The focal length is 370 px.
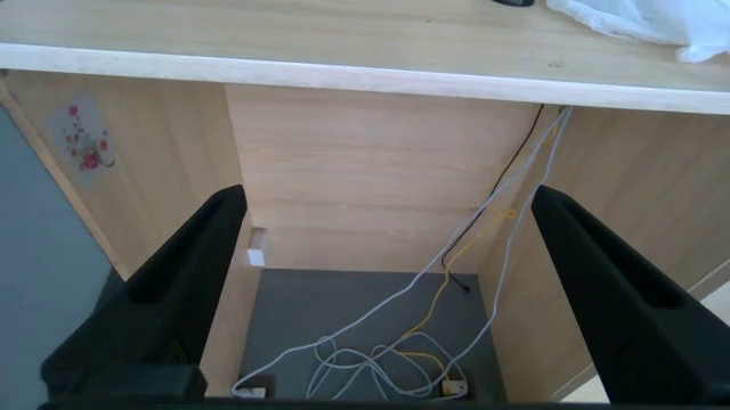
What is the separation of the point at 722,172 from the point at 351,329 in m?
0.899

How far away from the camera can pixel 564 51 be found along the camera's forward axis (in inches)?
11.63

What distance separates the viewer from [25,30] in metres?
0.271

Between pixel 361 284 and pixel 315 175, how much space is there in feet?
1.420

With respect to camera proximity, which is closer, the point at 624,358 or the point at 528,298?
the point at 624,358

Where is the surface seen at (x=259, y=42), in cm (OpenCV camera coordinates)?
(-7.3, -13.2, 27.6)

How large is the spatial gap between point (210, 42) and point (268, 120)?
0.551 meters

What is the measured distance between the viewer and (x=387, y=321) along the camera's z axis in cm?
114.0

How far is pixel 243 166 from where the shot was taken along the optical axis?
2.962 ft

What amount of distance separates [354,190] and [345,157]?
0.366 ft

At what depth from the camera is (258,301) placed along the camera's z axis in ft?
3.792

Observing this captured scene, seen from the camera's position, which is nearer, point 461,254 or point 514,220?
point 514,220

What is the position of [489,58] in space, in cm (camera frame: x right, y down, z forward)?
(10.0, -12.3, 28.1)

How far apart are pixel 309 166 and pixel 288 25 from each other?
0.618m

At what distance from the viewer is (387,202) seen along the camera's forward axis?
1014 mm

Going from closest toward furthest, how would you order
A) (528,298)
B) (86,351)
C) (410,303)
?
(86,351)
(528,298)
(410,303)

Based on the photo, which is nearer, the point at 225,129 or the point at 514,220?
the point at 225,129

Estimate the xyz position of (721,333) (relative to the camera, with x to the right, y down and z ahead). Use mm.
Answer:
(74, 23, 75)

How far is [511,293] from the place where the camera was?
40.51 inches

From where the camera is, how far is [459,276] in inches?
49.27

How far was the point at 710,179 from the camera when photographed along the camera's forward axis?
1.629 feet

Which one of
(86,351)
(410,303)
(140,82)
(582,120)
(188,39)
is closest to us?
(86,351)

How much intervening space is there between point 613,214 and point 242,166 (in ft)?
2.572
